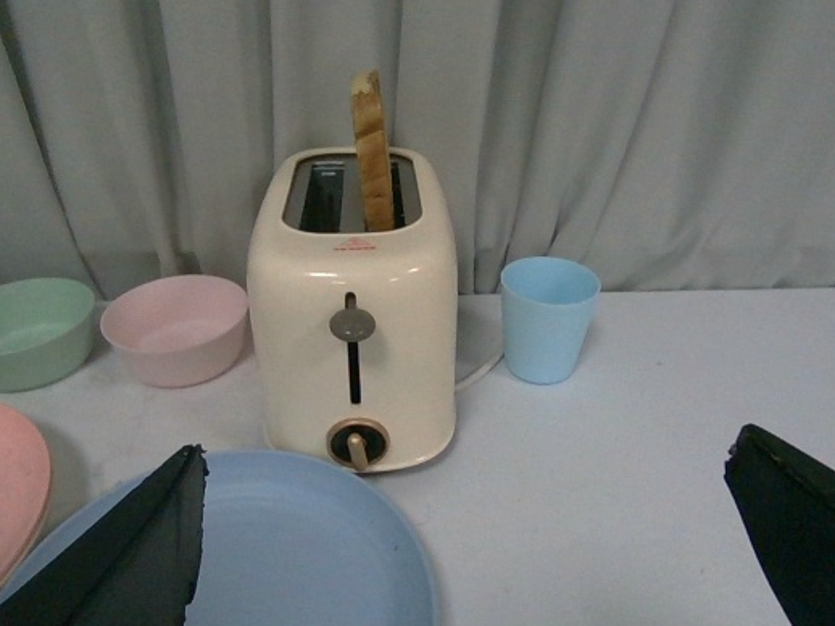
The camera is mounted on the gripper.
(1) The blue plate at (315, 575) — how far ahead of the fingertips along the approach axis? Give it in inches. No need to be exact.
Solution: 7 in
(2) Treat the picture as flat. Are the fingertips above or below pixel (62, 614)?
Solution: above
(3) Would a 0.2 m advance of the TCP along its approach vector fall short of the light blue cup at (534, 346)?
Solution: yes
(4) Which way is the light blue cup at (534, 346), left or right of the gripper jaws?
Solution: right
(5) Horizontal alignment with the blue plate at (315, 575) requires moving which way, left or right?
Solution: left
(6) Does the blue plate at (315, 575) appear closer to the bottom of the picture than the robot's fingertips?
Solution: yes
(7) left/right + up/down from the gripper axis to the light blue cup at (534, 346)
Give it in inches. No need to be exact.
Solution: right by 4 in, down by 8 in
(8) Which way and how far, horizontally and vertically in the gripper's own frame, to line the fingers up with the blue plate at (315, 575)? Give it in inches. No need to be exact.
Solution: left by 2 in, down by 10 in
